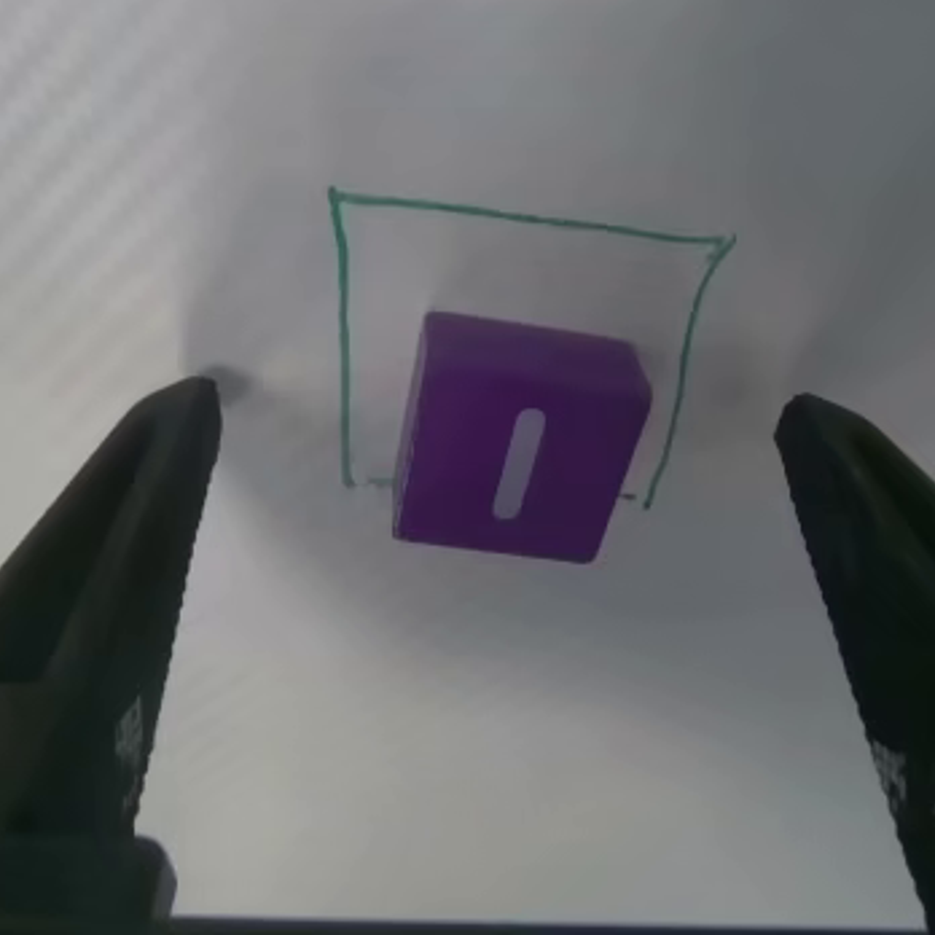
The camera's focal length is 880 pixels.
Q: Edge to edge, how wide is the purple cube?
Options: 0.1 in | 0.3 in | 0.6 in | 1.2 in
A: 1.2 in
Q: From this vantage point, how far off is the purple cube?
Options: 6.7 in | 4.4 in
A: 4.4 in
